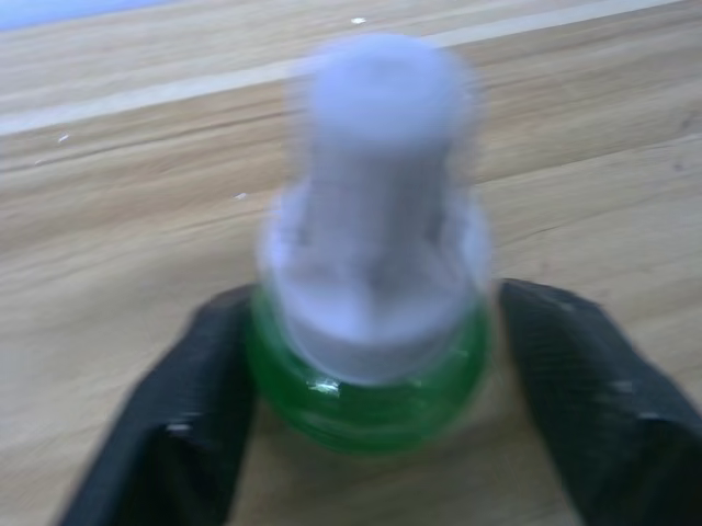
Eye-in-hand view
Looking at pixel (325, 286) and pixel (632, 117), what sits nearer the lens is pixel (325, 286).
Of the bottle at (369, 361) and pixel (98, 176), the one sitting further away is pixel (98, 176).
Pixel (522, 144) is at a depth of 12.5cm.
The picture puts pixel (621, 172) at a depth of 11.9cm.
Relative to the camera, pixel (441, 32) sits at a depth of 15.1cm.
